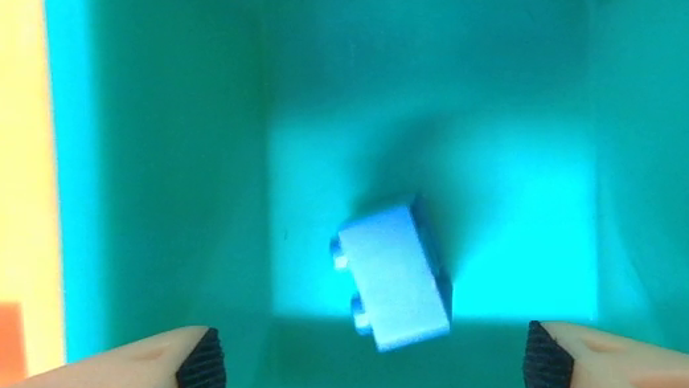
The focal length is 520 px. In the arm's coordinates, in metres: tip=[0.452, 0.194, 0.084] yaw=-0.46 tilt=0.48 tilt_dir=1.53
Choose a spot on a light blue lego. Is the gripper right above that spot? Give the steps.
Light blue lego: at (392, 277)
Where the gripper would land: (402, 296)
Error right in the image: about -0.002 m
Error up in the image: about 0.004 m
Image right, in the arm's axes = (cos(yaw), sin(yaw)) = (cos(-0.46), sin(-0.46)) = (0.896, -0.444)
Image up, in the arm's axes = (-sin(yaw), cos(yaw)) = (0.444, 0.896)
Move = error right * image right + error up * image up = -0.002 * (0.896, -0.444) + 0.004 * (0.444, 0.896) = (0.000, 0.004) m
Goal = tip + move = (0.452, 0.194) + (0.000, 0.004) = (0.452, 0.198) m
Length of the move = sqrt(0.000^2 + 0.004^2) = 0.004 m
Lined up (within 0.02 m)? 0.004 < 0.02, so yes
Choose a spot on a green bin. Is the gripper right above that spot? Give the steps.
Green bin: at (154, 164)
Where the gripper would land: (402, 296)
Error right in the image: about -0.047 m
Error up in the image: about 0.034 m
Image right, in the arm's axes = (cos(yaw), sin(yaw)) = (cos(-0.46), sin(-0.46)) = (0.896, -0.444)
Image up, in the arm's axes = (-sin(yaw), cos(yaw)) = (0.444, 0.896)
Move = error right * image right + error up * image up = -0.047 * (0.896, -0.444) + 0.034 * (0.444, 0.896) = (-0.027, 0.051) m
Goal = tip + move = (0.452, 0.194) + (-0.027, 0.051) = (0.425, 0.245) m
Length of the move = sqrt((-0.027)^2 + 0.051^2) = 0.058 m
Lined up (within 0.02 m)? 0.058 >= 0.02, so no
